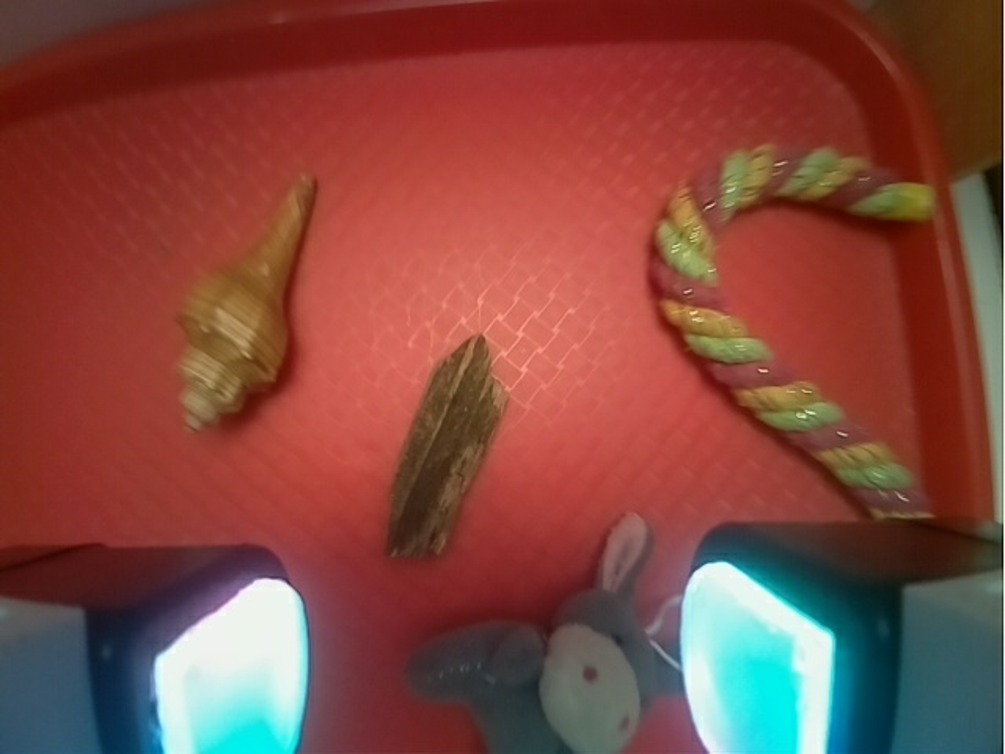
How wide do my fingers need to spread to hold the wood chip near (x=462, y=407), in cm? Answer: It measures about 2.3 cm.
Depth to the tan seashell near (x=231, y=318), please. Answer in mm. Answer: I'd estimate 141 mm.
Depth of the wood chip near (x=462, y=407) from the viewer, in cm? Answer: About 15.1 cm.
